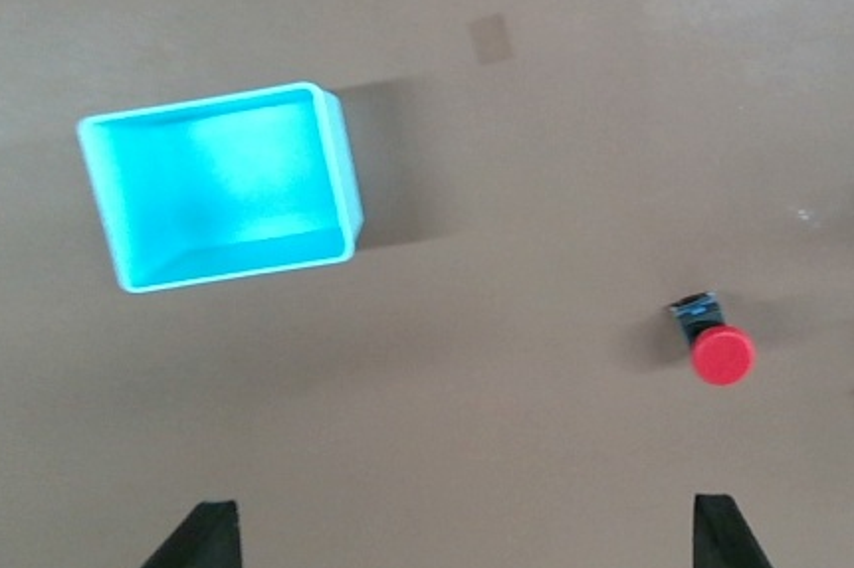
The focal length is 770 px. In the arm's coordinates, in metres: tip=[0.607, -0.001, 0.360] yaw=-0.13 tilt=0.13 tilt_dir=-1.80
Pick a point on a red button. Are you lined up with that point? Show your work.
Red button: at (722, 351)
Where the gripper would land: (510, 201)
Gap right in the picture ≈ 0.130 m
Gap up in the picture ≈ -0.085 m
Picture right, in the arm's axes = (cos(yaw), sin(yaw)) = (cos(-0.13), sin(-0.13)) = (0.992, -0.130)
Picture up, in the arm's axes = (-sin(yaw), cos(yaw)) = (0.130, 0.992)
Move = gap right · picture right + gap up · picture up = 0.130 · (0.992, -0.130) + (-0.085) · (0.130, 0.992) = (0.118, -0.101) m
Goal = tip + move = (0.607, -0.001) + (0.118, -0.101) = (0.725, -0.102) m
Length of the move = √(0.118² + (-0.101)²) = 0.155 m
Lined up (within 0.02 m)? 0.155 ≥ 0.02, so no
